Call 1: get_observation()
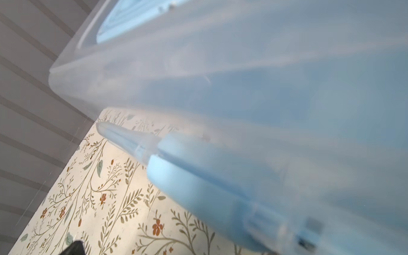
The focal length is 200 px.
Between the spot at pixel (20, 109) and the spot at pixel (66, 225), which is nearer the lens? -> The nearer one is the spot at pixel (66, 225).
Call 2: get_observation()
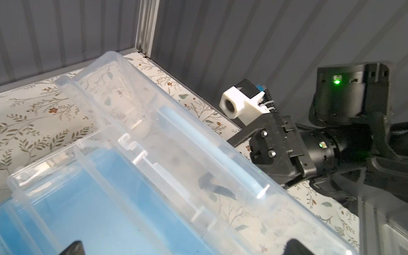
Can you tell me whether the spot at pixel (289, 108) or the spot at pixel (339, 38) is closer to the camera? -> The spot at pixel (339, 38) is closer.
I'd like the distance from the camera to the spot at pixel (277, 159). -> The depth is 0.201 m.
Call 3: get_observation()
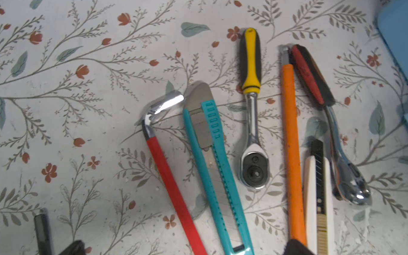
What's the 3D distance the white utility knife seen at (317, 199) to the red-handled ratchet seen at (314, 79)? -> Looks like 0.100 m.
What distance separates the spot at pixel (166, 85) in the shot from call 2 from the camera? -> It's roughly 0.552 m from the lens.
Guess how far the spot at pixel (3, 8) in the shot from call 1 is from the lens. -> Close to 0.315 m.
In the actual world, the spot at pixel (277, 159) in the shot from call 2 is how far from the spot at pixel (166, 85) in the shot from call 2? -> About 0.416 m.
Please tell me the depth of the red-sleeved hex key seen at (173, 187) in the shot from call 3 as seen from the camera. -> Maybe 0.181 m.
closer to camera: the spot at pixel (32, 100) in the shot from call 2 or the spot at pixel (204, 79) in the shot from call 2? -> The spot at pixel (32, 100) in the shot from call 2 is in front.
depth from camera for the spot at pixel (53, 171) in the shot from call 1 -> The spot at pixel (53, 171) in the shot from call 1 sits about 0.404 m away.
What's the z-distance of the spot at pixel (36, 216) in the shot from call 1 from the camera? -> I'd estimate 0.340 m.
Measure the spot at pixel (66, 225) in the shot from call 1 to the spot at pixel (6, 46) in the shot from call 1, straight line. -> It comes to 0.306 m.
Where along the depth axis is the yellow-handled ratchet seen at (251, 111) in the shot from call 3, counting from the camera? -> The camera is 0.198 m from the yellow-handled ratchet seen at (251, 111) in the shot from call 3.
